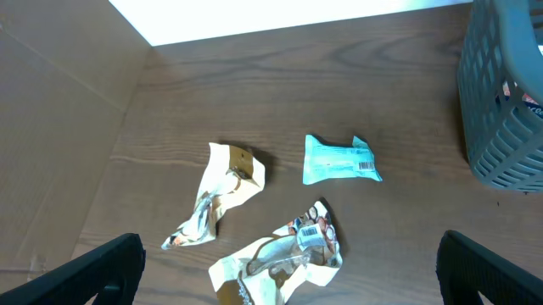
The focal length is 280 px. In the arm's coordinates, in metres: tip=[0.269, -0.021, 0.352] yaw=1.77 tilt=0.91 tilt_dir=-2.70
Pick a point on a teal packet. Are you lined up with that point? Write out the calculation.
Teal packet: at (333, 162)
Spot straight below the gripper: (343, 270)
Offset right in the picture ≈ 0.001 m
Offset up in the picture ≈ 0.160 m
Picture right, in the arm's axes = (cos(yaw), sin(yaw)) = (cos(1.77), sin(1.77)) = (-0.198, 0.980)
Picture up, in the arm's axes = (-sin(yaw), cos(yaw)) = (-0.980, -0.198)
Move = offset right × picture right + offset up × picture up = 0.001 × (-0.198, 0.980) + 0.160 × (-0.980, -0.198) = (-0.157, -0.031) m
Target = tip + move = (0.269, -0.021) + (-0.157, -0.031) = (0.112, -0.052) m
Length of the move = √((-0.157)² + (-0.031)²) = 0.160 m
Lined up (within 0.02 m)? 0.160 ≥ 0.02, so no
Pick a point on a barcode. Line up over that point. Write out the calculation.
Barcode: at (365, 165)
Spot straight below the gripper: (343, 270)
Offset right in the picture ≈ 0.050 m
Offset up in the picture ≈ 0.150 m
Picture right, in the arm's axes = (cos(yaw), sin(yaw)) = (cos(1.77), sin(1.77)) = (-0.198, 0.980)
Picture up, in the arm's axes = (-sin(yaw), cos(yaw)) = (-0.980, -0.198)
Move = offset right × picture right + offset up × picture up = 0.050 × (-0.198, 0.980) + 0.150 × (-0.980, -0.198) = (-0.157, 0.019) m
Target = tip + move = (0.269, -0.021) + (-0.157, 0.019) = (0.112, -0.002) m
Length of the move = √((-0.157)² + 0.019²) = 0.158 m
Lined up before moving (within 0.02 m)? 0.158 ≥ 0.02, so no
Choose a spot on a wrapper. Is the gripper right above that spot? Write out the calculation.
Wrapper: at (232, 179)
Spot straight below the gripper: (343, 270)
Offset right in the picture ≈ -0.170 m
Offset up in the picture ≈ 0.144 m
Picture right, in the arm's axes = (cos(yaw), sin(yaw)) = (cos(1.77), sin(1.77)) = (-0.198, 0.980)
Picture up, in the arm's axes = (-sin(yaw), cos(yaw)) = (-0.980, -0.198)
Move = offset right × picture right + offset up × picture up = -0.170 × (-0.198, 0.980) + 0.144 × (-0.980, -0.198) = (-0.107, -0.195) m
Target = tip + move = (0.269, -0.021) + (-0.107, -0.195) = (0.162, -0.216) m
Length of the move = √((-0.107)² + (-0.195)²) = 0.222 m
Lined up (within 0.02 m)? 0.222 ≥ 0.02, so no
